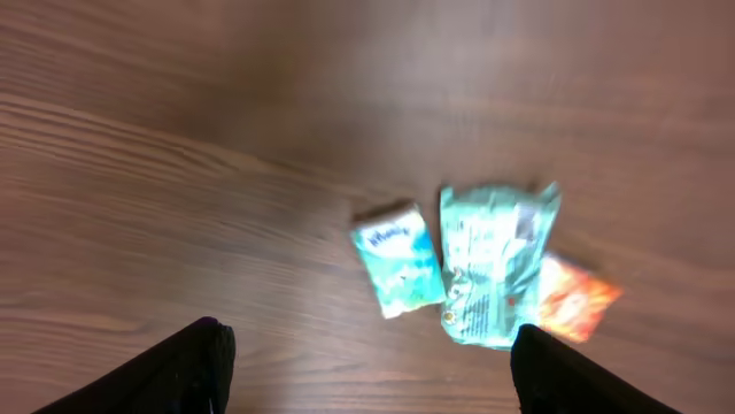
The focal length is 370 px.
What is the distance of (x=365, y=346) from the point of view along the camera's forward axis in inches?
12.74

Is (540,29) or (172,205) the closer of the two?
(540,29)

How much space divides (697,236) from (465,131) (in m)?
0.22

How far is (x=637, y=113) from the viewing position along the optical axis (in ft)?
0.87

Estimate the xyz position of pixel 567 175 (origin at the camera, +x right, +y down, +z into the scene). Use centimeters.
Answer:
(14.9, -2.4, 27.9)

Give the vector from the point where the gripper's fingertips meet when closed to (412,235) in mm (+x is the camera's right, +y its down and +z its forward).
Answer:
(31, -15, 163)

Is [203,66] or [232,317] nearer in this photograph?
[203,66]

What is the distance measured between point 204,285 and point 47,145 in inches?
5.66

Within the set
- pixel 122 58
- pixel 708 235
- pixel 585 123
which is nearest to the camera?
pixel 122 58

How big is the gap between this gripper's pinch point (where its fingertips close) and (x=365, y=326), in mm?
230

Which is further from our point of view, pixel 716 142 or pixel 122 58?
pixel 716 142

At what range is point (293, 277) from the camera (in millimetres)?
297

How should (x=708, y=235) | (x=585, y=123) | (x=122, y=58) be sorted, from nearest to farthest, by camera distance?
(x=122, y=58) → (x=585, y=123) → (x=708, y=235)

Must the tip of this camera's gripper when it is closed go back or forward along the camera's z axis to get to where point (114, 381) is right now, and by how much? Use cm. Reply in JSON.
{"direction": "back", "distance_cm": 3.3}

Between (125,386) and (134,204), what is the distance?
24.8 cm

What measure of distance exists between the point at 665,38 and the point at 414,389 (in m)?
0.34

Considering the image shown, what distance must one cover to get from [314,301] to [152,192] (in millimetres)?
147

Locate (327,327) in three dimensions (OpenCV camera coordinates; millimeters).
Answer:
(-35, 100, 314)

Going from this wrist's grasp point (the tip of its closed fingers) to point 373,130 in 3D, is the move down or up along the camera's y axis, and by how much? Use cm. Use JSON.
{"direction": "up", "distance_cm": 8.8}

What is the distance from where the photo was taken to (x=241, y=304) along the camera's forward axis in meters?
0.30

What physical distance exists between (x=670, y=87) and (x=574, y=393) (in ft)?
0.94

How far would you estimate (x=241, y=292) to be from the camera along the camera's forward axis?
0.30m

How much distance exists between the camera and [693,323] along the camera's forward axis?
33.3 centimetres

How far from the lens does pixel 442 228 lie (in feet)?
0.87

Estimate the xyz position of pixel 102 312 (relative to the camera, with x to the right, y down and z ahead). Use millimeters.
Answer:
(-216, 84, 299)

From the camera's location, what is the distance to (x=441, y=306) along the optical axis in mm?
278

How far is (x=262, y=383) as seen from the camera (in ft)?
1.09
